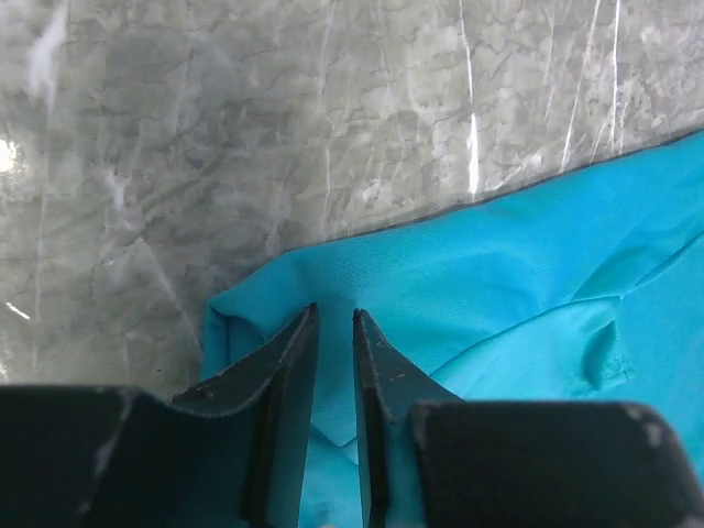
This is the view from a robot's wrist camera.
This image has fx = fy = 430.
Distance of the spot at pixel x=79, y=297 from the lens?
The camera is 4.6 inches from the spot at pixel x=79, y=297.

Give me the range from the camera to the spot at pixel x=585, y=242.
Close to 8.2 inches.

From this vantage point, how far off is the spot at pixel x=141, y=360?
Looks like 5.0 inches.

